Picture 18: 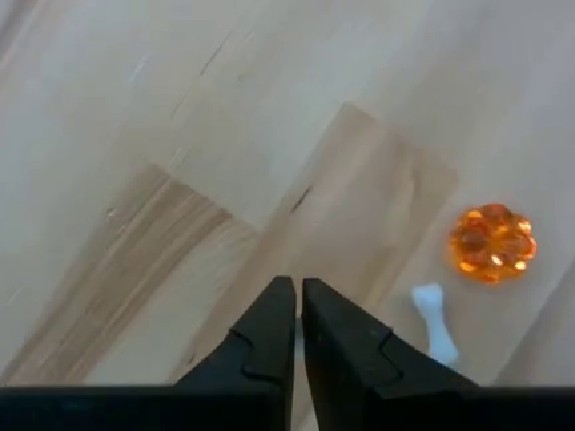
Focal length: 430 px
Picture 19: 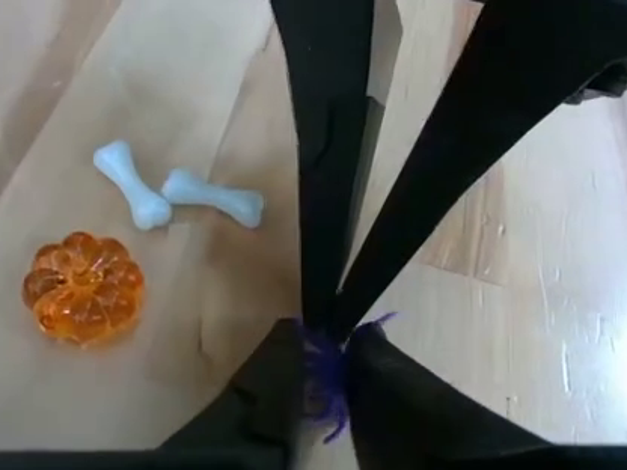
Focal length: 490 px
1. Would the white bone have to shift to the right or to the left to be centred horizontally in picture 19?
Right.
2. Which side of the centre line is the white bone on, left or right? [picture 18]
Right.
